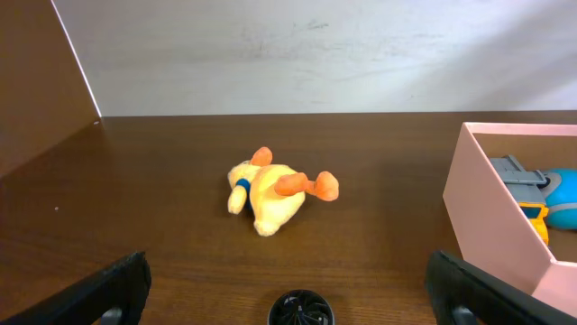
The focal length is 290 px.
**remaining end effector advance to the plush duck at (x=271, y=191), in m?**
approx. 0.203 meters

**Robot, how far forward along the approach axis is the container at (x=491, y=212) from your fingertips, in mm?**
approx. 125 millimeters

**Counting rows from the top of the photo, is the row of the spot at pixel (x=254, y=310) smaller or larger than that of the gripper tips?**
larger

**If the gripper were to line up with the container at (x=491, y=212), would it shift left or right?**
right

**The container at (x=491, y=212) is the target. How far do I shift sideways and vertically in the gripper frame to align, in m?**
right by 0.166 meters, down by 0.068 meters

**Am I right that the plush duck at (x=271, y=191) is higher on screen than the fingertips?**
yes

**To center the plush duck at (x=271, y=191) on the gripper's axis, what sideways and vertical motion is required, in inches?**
left by 0.8 inches, down by 3.8 inches

